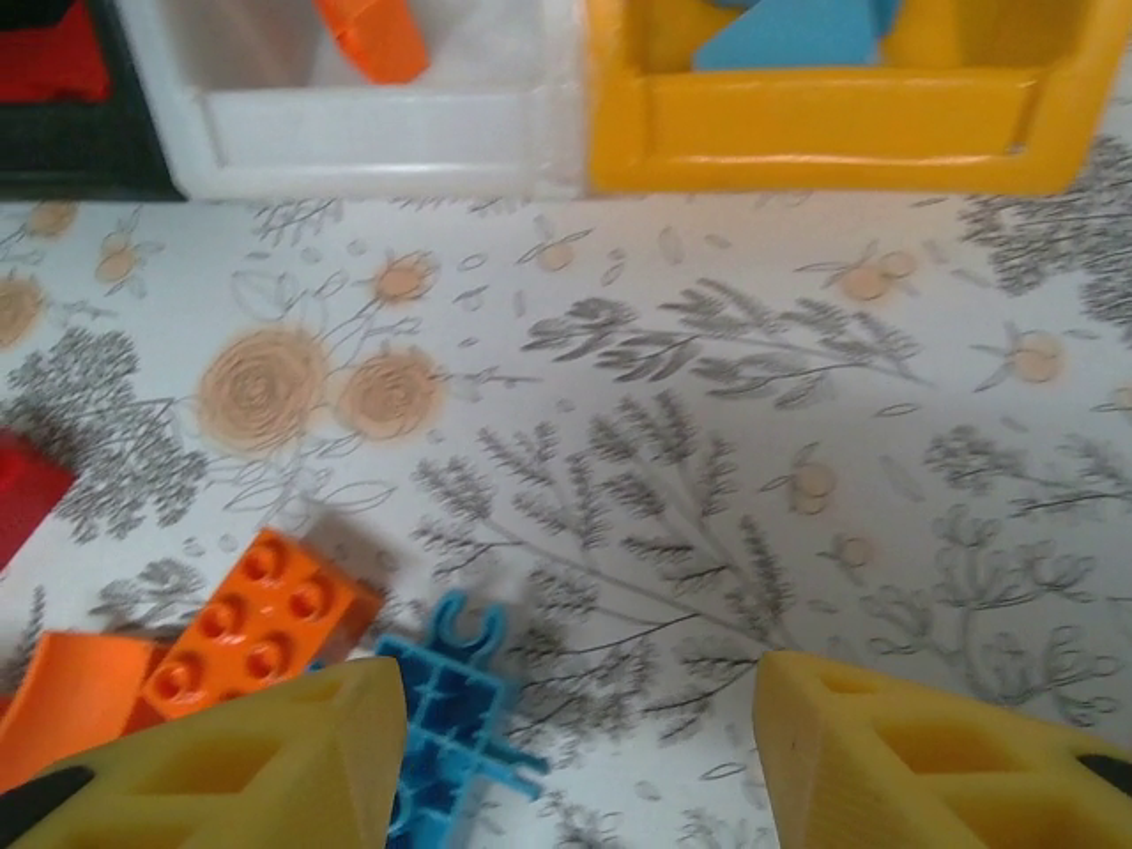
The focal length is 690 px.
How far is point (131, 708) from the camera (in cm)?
16.4
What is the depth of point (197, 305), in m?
0.223
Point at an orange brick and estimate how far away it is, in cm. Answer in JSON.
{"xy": [285, 609], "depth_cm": 16.3}
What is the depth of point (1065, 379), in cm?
17.8
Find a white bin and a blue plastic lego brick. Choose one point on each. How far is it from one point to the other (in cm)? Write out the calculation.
White bin: pixel (266, 114), depth ≈ 18.7 cm
Blue plastic lego brick: pixel (780, 34), depth ≈ 18.1 cm
Offset across the image ≈ 14.0 cm
Depth offset = 18.7 − 18.1 = 0.6 cm
Total distance = √(offset across the image² + depth offset²) = √(14.0² + 0.6²) = 14.0 cm
